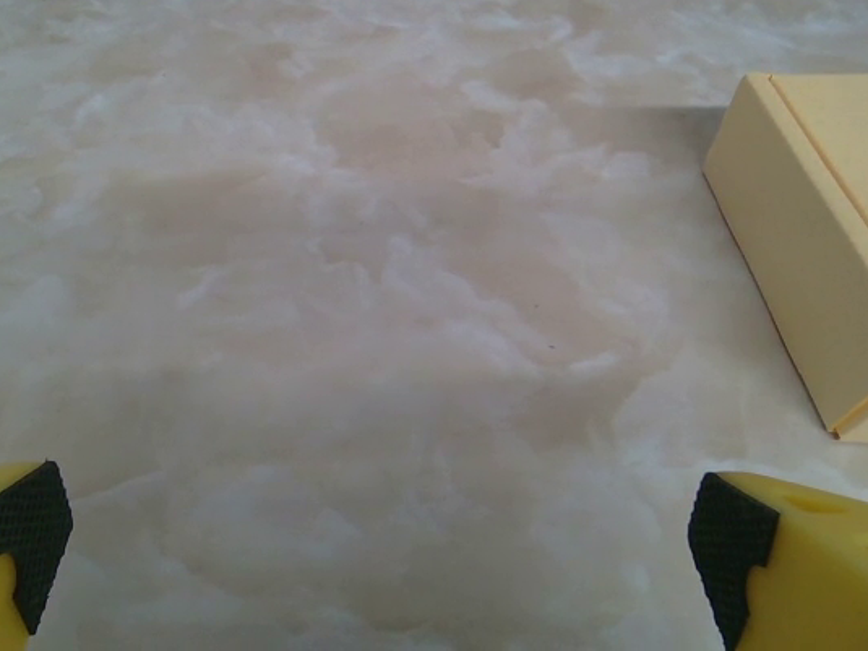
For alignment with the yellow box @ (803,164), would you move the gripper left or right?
Right.
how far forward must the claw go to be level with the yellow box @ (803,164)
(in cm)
Estimated 9.7 cm.
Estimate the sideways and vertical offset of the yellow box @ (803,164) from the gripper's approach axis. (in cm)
The gripper should go 11.4 cm to the right and 2.2 cm up.
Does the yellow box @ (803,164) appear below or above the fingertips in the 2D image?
The yellow box @ (803,164) appears above the fingertips in the 2D image.
